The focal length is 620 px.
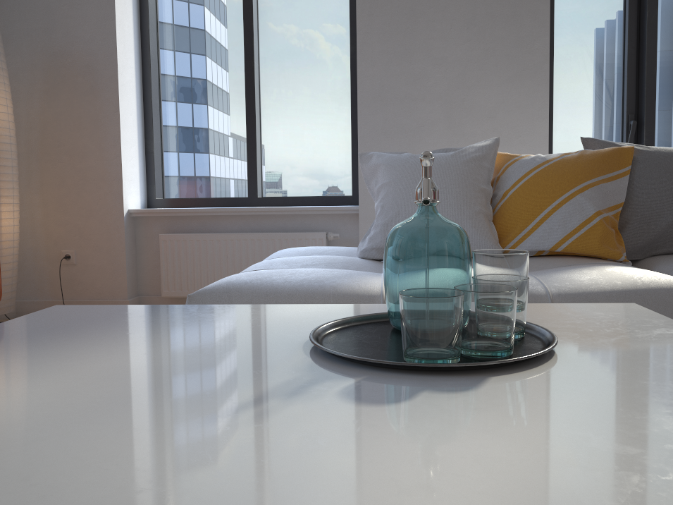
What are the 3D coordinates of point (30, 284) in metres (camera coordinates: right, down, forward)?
(-1.72, 0.18, 3.55)

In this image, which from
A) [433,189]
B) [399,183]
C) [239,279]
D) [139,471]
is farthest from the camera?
[399,183]

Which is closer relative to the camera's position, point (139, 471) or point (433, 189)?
point (139, 471)

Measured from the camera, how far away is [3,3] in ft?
11.2

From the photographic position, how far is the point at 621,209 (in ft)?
7.04

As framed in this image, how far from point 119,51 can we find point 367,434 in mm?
3384

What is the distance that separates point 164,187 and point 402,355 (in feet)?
11.1

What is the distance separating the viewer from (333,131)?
380 centimetres

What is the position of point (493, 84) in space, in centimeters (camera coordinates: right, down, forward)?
(82, -88, 325)

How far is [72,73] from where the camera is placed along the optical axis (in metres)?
3.43

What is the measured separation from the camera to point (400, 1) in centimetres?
325

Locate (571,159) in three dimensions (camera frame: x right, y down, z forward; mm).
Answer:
(819, -323, 2166)

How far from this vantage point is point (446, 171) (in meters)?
2.19

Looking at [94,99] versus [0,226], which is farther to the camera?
[94,99]

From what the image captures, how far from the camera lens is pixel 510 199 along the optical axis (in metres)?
2.17

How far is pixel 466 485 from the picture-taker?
428 mm

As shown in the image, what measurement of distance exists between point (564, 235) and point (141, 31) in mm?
2834

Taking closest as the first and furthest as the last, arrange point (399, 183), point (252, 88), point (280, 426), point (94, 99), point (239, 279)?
1. point (280, 426)
2. point (239, 279)
3. point (399, 183)
4. point (94, 99)
5. point (252, 88)

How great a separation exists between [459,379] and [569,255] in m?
1.54

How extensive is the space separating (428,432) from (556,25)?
3.66 meters

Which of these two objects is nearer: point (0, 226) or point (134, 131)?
point (0, 226)

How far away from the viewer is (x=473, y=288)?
809 millimetres

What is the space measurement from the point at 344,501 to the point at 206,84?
12.2ft
